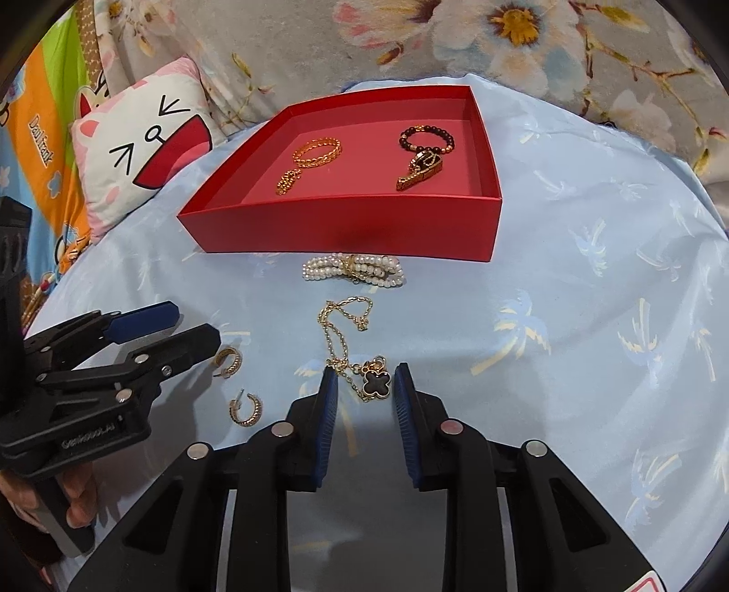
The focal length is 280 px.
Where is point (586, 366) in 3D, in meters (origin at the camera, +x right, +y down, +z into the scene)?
(0.110, 0.030, 0.107)

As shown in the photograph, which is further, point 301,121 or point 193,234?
point 301,121

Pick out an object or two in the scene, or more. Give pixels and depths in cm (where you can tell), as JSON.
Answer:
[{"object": "pearl bracelet", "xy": [356, 269]}, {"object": "black clover pendant", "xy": [375, 384], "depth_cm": 12.8}, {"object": "dark bead bracelet", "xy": [426, 136]}, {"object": "red tray", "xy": [346, 227], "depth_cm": 16.7}, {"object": "gold chain necklace", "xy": [344, 332]}, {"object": "gold bracelet", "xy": [317, 152]}]

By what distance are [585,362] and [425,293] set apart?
0.321ft

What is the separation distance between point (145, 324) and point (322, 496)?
0.507 feet

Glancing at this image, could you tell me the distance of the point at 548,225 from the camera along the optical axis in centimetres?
17.2

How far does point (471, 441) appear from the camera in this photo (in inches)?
2.73

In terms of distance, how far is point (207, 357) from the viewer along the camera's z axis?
0.13 metres

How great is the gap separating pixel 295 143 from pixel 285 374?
0.32m

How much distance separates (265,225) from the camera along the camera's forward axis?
0.18 metres

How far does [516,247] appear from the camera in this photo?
0.17 metres

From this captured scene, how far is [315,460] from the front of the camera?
0.226 ft

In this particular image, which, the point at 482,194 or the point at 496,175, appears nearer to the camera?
the point at 496,175

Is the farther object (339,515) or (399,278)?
(399,278)

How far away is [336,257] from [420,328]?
0.07 meters

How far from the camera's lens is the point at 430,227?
153 millimetres

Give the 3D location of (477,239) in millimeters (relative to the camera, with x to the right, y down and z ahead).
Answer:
(64, -39, 151)

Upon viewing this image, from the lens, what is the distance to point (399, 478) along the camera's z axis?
9.9 cm
